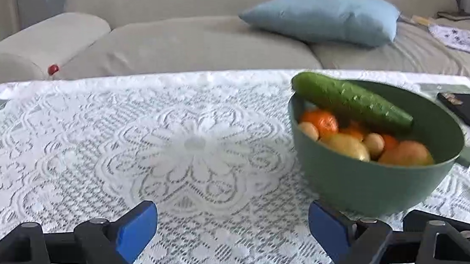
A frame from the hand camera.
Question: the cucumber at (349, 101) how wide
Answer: 40 millimeters

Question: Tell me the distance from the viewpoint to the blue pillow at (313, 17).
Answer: The depth is 803 millimeters.

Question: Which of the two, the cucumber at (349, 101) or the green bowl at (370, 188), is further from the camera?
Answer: The cucumber is more distant.

